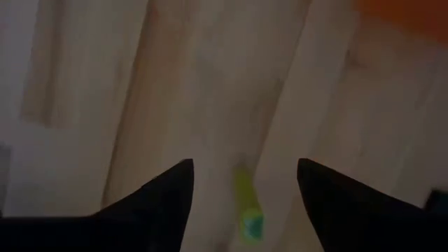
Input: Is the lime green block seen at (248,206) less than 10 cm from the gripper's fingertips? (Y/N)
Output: Y.
